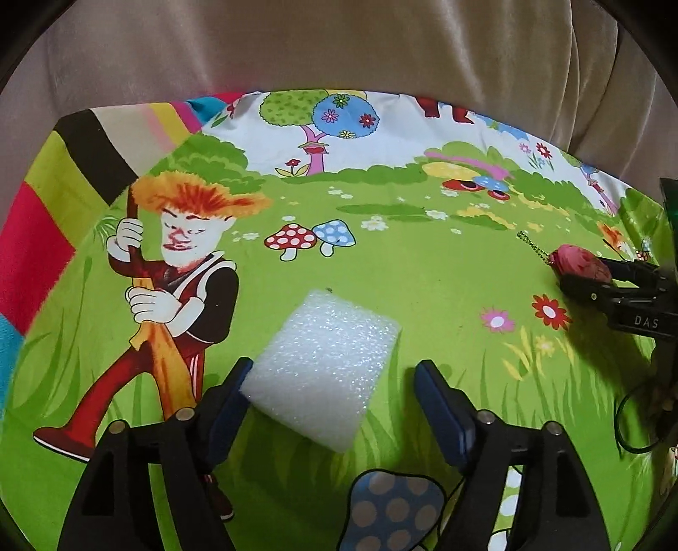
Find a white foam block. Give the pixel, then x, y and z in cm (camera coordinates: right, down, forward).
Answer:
[321,368], at (-0.5, 3.3, 11.0)

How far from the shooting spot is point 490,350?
129 millimetres

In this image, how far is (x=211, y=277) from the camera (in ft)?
0.535

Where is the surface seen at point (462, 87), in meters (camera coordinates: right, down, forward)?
(0.208, -0.334, 0.288)

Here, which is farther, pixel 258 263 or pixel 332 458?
pixel 258 263

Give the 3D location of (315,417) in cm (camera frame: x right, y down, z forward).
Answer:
(-0.8, 5.2, 10.0)

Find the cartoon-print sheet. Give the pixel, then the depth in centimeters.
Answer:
(423, 271), 16.8 centimeters

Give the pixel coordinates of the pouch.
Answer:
(583, 264)

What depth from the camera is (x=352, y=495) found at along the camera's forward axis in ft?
0.283

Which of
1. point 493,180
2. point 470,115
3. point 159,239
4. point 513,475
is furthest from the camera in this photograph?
point 470,115

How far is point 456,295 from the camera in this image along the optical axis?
0.507 feet

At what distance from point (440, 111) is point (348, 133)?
16.4cm

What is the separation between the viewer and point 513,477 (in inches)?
3.17

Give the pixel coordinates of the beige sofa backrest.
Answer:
(339, 43)

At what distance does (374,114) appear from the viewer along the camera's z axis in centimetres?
33.2

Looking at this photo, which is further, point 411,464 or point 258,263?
point 258,263

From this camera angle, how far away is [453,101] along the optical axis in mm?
318

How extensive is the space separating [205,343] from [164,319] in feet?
0.122

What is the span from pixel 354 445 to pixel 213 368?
0.263 ft

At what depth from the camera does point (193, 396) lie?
0.112 metres

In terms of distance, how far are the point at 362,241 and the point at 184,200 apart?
16.4 cm
